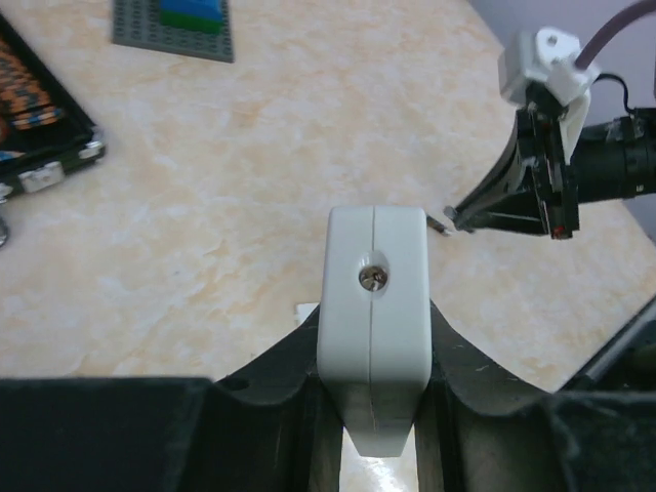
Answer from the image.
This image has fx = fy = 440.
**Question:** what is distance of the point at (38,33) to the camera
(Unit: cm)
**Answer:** 48.0 cm.

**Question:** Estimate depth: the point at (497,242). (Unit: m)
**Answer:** 0.561 m.

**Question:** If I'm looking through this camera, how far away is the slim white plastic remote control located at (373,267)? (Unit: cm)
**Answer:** 8.3 cm.

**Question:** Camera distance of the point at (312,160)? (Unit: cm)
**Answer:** 52.2 cm.

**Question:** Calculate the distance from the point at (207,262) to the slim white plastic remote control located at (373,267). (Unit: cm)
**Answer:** 36.5 cm.

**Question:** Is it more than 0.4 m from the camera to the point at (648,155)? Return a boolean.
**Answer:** False

